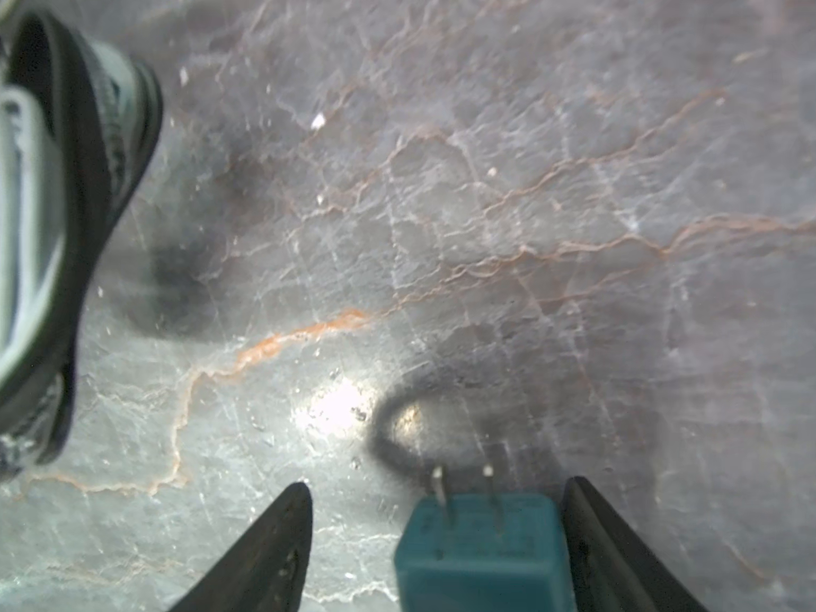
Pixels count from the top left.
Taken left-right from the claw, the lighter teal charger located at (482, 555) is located 0.01 metres right.
